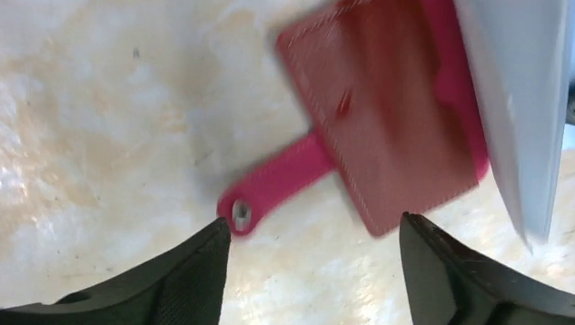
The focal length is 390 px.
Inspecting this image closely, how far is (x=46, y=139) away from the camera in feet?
0.474

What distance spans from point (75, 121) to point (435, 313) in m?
0.134

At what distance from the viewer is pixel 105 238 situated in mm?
163

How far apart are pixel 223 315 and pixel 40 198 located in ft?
0.312

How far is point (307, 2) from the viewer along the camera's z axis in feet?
0.488

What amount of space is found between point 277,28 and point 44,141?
9.2 centimetres

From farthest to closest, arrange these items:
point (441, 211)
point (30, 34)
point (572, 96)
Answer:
1. point (441, 211)
2. point (572, 96)
3. point (30, 34)

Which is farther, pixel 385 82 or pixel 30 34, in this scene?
pixel 385 82

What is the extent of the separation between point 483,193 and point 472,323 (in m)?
0.146

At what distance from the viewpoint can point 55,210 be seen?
0.506 feet

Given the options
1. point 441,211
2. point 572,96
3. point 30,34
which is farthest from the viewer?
point 441,211

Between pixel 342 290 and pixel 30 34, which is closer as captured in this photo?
pixel 30 34

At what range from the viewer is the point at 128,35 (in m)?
0.139

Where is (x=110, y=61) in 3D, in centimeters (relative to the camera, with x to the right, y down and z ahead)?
(-6.0, -3.5, 14.0)

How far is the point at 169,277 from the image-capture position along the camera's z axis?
90mm

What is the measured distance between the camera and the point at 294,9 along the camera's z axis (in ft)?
0.488

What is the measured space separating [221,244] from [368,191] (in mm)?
82

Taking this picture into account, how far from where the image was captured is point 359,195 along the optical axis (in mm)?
184

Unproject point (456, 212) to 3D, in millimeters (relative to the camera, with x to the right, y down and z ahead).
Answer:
(93, 28, 208)

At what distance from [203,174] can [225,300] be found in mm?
66

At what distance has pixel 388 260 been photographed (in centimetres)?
20.8

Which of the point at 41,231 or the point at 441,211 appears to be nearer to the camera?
the point at 41,231

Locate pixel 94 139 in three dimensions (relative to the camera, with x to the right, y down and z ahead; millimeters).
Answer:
(-70, -8, 148)
